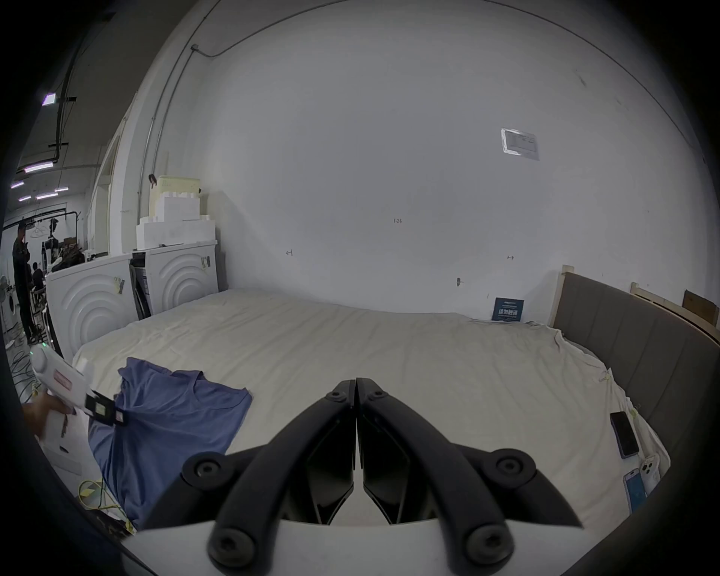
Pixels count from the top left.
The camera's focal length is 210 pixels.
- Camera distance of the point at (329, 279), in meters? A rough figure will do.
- 1.22 m
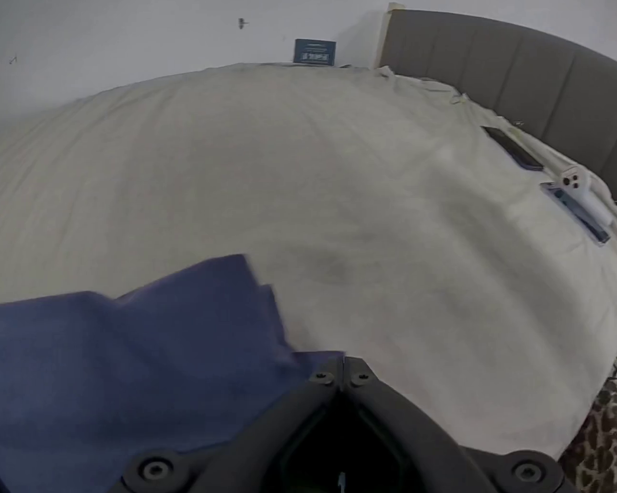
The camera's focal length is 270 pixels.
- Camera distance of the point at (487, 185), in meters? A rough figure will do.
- 0.31 m
